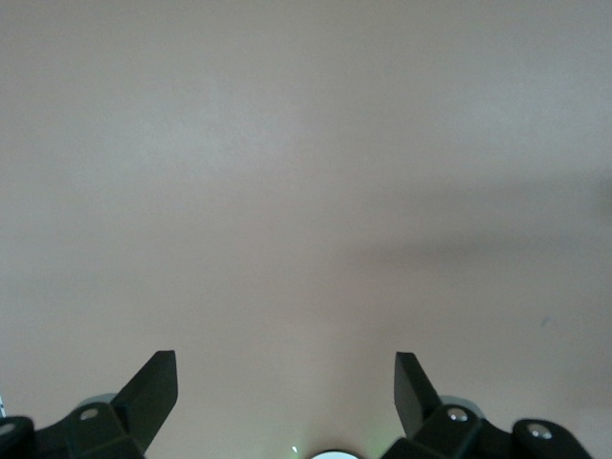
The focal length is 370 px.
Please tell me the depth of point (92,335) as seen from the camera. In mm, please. 694 millimeters
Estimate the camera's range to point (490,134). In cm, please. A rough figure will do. 59 centimeters
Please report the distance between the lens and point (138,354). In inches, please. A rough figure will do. 27 inches
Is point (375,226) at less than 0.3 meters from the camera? nope
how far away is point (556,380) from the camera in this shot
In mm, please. 665 millimeters
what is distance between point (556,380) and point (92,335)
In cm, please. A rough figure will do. 86 centimeters
